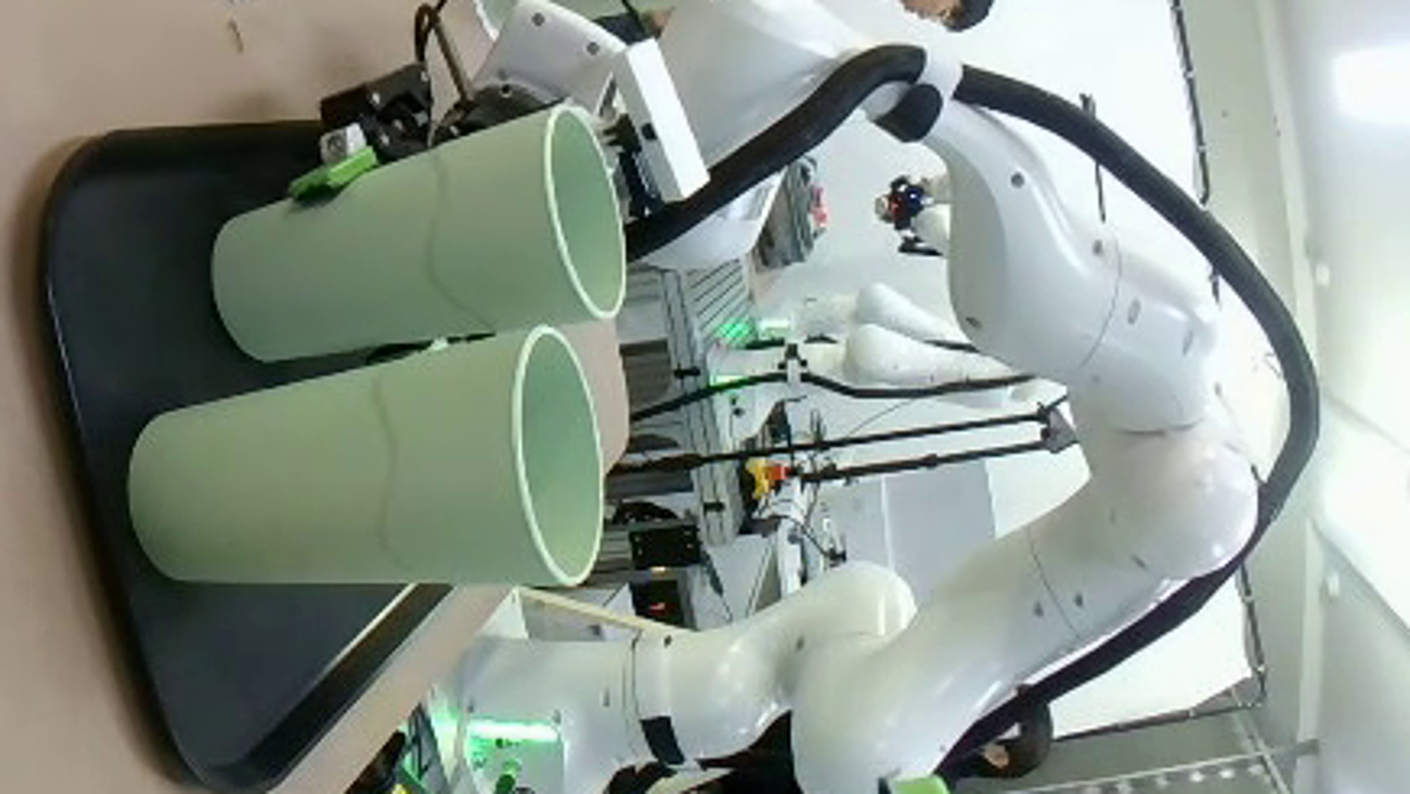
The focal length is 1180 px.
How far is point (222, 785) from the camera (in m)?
0.410
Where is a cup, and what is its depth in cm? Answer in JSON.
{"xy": [445, 465], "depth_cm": 35.1}
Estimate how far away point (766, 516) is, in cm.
261.5
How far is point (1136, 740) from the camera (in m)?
3.940
